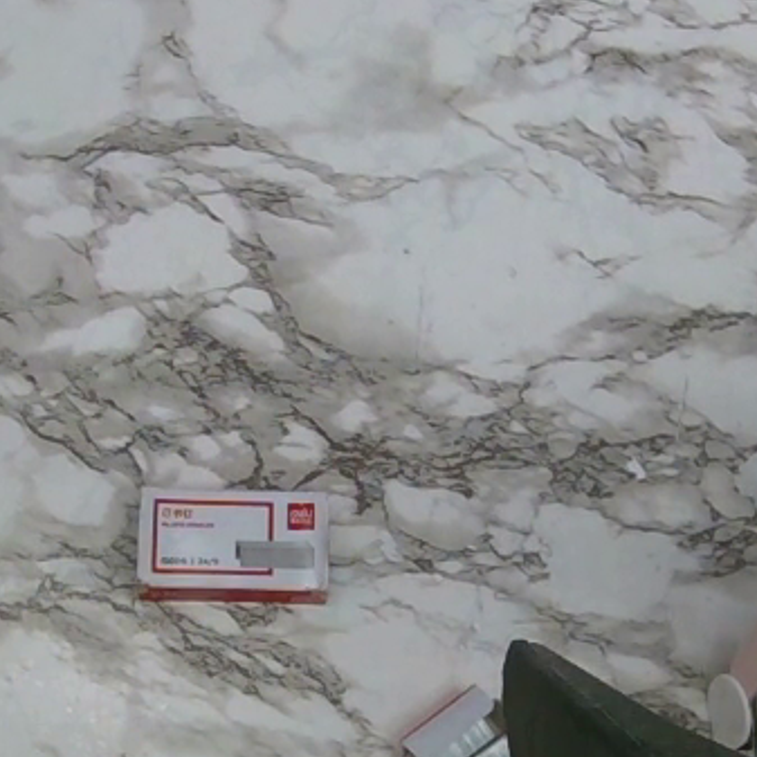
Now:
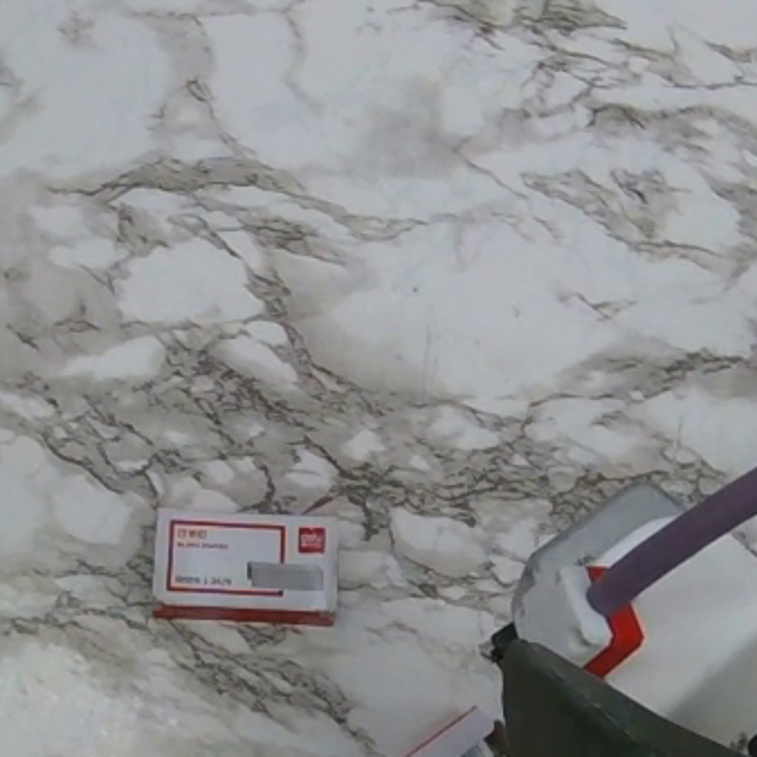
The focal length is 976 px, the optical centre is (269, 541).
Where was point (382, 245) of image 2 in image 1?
[371, 205]
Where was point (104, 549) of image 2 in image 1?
[88, 530]
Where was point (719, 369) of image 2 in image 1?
[726, 326]
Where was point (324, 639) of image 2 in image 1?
[317, 617]
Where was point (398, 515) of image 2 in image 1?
[392, 487]
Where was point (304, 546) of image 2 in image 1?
[294, 523]
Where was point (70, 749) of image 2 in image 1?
[58, 737]
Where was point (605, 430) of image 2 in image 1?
[607, 393]
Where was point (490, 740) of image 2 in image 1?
[490, 719]
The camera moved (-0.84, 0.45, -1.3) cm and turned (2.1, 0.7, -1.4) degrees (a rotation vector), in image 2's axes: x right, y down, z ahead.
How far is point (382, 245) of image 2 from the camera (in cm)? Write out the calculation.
Same point in image 1: (371, 205)
Lens distortion: small
With the camera's turn undone = (371, 205) rotated by (-2.1, -0.7, 1.4) degrees = (365, 247)
Parallax in x = 365 - 382 = -17 px
Pixels from centre = 365 - 269 = 96 px
Depth = (focal length × move right - pixels from centre × move ahead) / parallax = (976 × (-0.84) - 96 × (-1.3)) / (-17) = (-819.84 - (-124.8)) / (-17) = -695.04 / (-17) = 40.9 cm
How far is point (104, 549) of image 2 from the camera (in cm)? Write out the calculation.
Same point in image 1: (88, 530)
Lens distortion: small
With the camera's turn undone = (88, 530) rotated by (-2.1, -0.7, 1.4) degrees = (75, 561)
Parallax in x = 75 - 104 = -29 px
Pixels from centre = 75 - 269 = -194 px
Depth = (focal length × move right - pixels from centre × move ahead) / parallax = (976 × (-0.84) - (-194) × (-1.3)) / (-29) = (-819.84 - 252.2) / (-29) = -1072.04 / (-29) = 37.0 cm
